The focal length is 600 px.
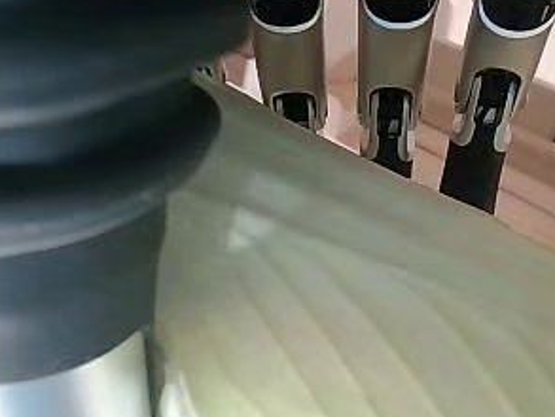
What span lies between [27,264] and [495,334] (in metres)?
0.07

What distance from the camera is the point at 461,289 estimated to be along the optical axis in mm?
95

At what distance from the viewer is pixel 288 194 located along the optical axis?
0.341ft

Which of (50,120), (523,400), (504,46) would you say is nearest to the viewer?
(50,120)

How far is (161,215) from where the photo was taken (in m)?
0.07

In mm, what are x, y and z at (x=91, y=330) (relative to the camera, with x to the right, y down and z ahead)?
(-22, 15, 73)

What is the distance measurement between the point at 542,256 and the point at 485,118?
5.3 centimetres

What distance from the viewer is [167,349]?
0.308 ft

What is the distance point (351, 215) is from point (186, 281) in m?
0.03

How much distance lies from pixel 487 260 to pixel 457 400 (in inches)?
1.00

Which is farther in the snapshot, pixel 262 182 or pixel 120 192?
pixel 262 182

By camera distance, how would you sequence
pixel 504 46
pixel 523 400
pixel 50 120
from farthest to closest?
pixel 504 46 > pixel 523 400 > pixel 50 120

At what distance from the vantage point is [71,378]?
76 mm

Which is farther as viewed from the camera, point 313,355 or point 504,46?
point 504,46

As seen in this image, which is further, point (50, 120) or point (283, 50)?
point (283, 50)

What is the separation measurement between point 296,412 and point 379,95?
0.09 m

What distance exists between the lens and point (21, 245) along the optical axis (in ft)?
0.20

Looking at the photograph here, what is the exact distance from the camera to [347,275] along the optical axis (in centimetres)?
9.6

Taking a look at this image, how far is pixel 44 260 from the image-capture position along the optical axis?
6.5cm

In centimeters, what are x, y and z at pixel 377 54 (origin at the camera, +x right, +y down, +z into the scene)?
(2.3, -3.5, 14.3)

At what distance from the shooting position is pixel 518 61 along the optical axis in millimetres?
134

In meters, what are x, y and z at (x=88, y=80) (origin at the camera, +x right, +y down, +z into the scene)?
(-0.016, -0.010, 0.055)

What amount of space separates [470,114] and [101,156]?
10.7cm
